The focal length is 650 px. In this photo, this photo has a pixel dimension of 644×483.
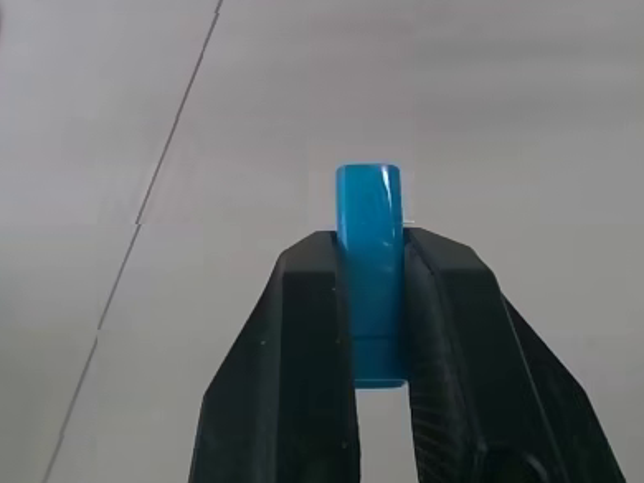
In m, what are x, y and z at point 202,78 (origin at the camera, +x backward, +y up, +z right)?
(-0.292, 0.075, -0.054)

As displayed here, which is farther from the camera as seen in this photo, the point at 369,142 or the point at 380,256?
the point at 369,142

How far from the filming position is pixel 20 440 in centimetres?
22.5

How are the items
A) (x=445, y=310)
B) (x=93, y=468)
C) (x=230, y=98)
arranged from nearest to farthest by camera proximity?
(x=445, y=310) < (x=93, y=468) < (x=230, y=98)

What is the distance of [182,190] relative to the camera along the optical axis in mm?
263

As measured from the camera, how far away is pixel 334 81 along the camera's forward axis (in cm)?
27.1

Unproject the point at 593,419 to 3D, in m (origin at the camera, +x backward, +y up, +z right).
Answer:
(-0.067, -0.018, 0.027)

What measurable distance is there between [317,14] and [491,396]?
0.259 meters

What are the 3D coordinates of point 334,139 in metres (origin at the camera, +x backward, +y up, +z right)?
(-0.256, 0.041, 0.005)

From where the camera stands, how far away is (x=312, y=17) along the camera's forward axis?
294 mm

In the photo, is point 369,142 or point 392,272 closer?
point 392,272

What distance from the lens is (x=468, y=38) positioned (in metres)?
0.264

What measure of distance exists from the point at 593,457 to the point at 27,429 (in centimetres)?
21.2

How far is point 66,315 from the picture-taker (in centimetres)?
24.6

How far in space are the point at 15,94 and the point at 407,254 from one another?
0.291m

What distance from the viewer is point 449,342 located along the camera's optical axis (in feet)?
0.232

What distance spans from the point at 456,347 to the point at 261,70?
0.236 m

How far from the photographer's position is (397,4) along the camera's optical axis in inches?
11.19

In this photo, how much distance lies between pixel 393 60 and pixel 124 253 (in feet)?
0.441

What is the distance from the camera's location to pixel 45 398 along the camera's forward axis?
0.759ft

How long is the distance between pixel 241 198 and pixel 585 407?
0.648 feet

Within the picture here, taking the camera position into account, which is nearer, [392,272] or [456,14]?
[392,272]

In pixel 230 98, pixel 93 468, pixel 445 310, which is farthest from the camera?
pixel 230 98
